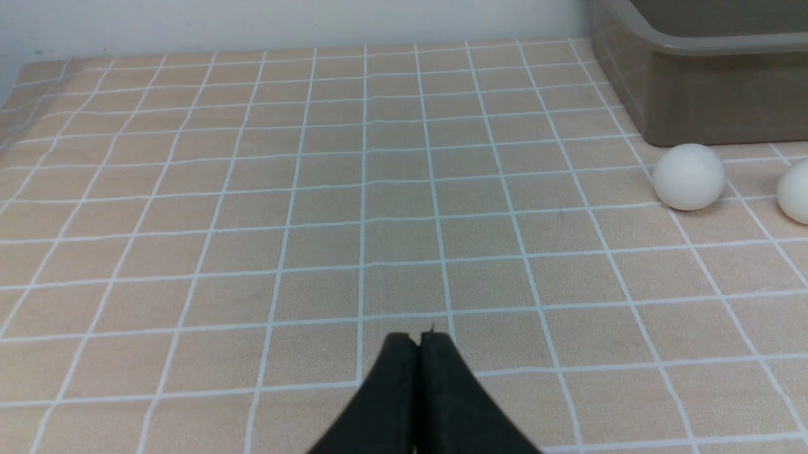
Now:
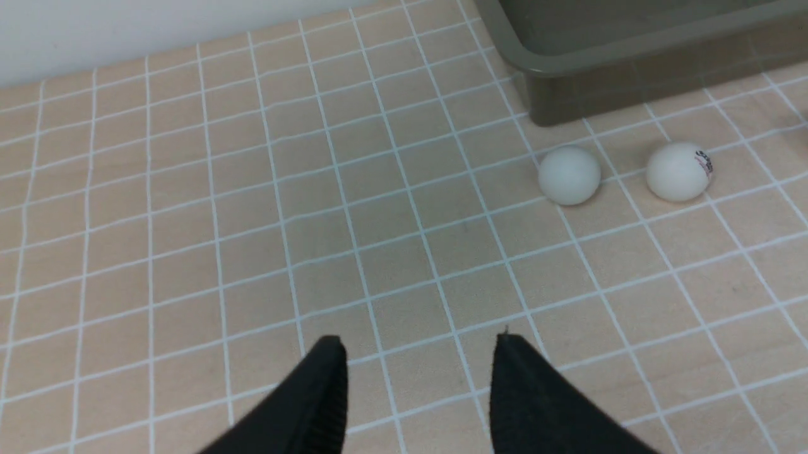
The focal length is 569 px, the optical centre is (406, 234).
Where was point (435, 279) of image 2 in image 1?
[523, 255]
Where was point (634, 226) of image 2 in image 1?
[762, 243]
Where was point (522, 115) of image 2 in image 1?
[635, 135]
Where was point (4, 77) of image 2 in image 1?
[133, 46]
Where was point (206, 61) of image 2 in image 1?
[320, 60]
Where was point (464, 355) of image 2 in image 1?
[548, 331]
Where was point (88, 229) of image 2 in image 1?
[169, 161]
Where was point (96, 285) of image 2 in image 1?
[160, 205]
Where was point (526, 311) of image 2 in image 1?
[630, 302]
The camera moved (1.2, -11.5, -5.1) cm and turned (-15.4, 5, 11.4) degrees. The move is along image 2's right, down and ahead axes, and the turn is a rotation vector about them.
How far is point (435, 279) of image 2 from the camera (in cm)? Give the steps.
In image 1: (523, 255)
Lens distortion: small
With the camera's turn undone = (523, 255) rotated by (15.4, -5, -11.4) degrees = (461, 82)
Parallax in y = 82 - 279 = -197 px
Pixels from centre = 82 - 234 = -152 px
Depth = (focal length * move down - pixels from centre * move ahead) / parallax = (569 * (-11.5) - (-152) * (-5.1)) / (-197) = (-6543.5 - 775.2) / (-197) = -7318.7 / (-197) = 37.2 cm
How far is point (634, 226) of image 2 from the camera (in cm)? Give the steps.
In image 1: (762, 243)
Lens distortion: small
With the camera's turn undone = (762, 243) rotated by (15.4, -5, -11.4) degrees = (691, 24)
Parallax in y = 24 - 226 = -202 px
Pixels from centre = 24 - 234 = -210 px
Depth = (focal length * move down - pixels from centre * move ahead) / parallax = (569 * (-11.5) - (-210) * (-5.1)) / (-202) = (-6543.5 - 1071) / (-202) = -7614.5 / (-202) = 37.7 cm
